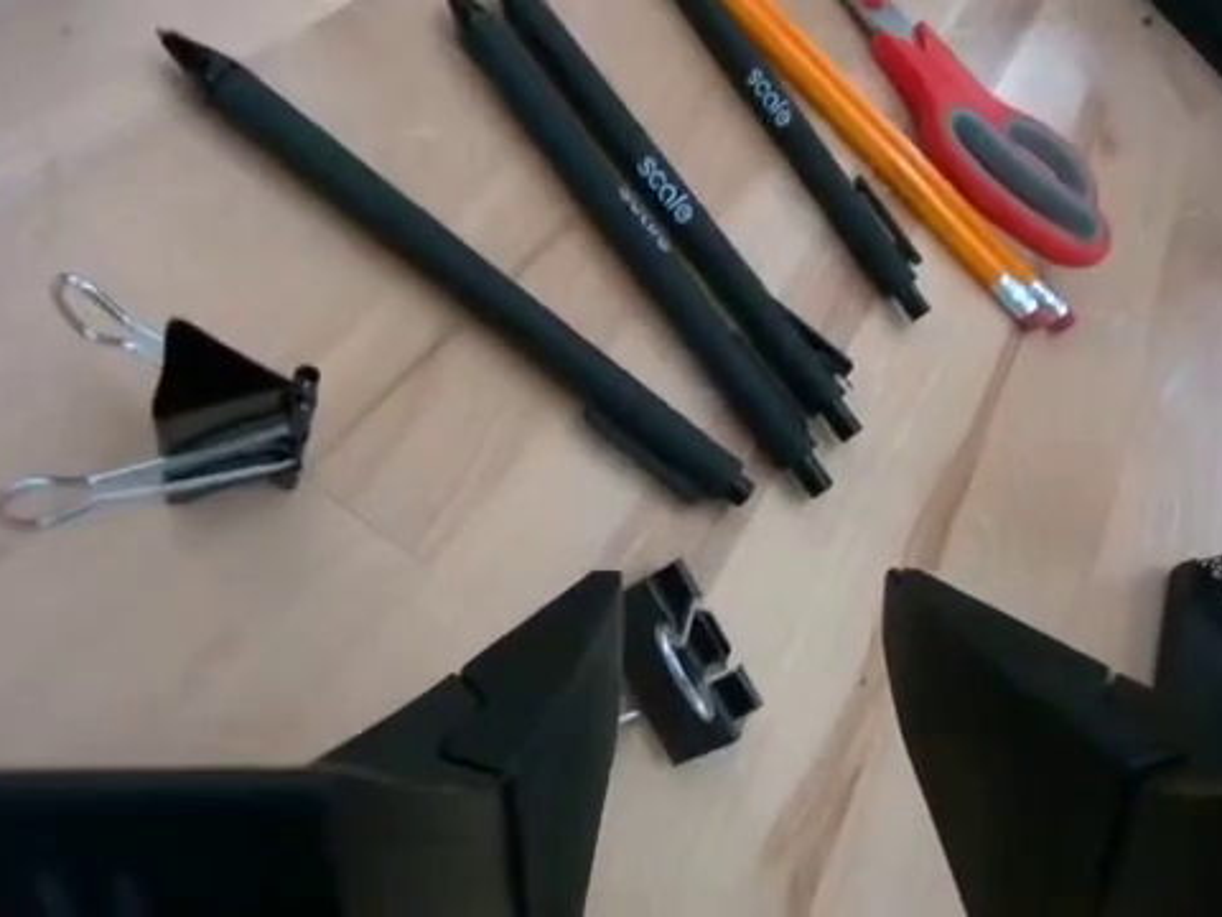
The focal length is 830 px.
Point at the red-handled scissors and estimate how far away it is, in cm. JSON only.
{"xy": [1014, 166], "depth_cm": 26.1}
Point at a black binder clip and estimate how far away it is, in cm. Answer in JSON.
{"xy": [235, 411], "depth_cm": 10.9}
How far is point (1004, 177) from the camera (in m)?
0.261
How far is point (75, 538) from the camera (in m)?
0.120
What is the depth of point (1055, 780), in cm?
6.5
